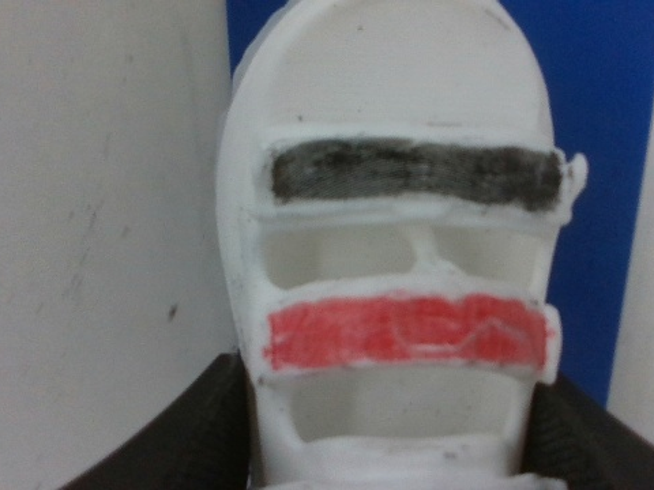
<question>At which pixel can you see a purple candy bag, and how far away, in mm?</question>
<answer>not in this picture</answer>
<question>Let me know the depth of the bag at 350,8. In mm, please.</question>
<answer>not in frame</answer>
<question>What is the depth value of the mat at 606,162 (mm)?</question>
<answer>~160mm</answer>
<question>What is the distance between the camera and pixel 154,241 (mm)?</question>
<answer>~163mm</answer>
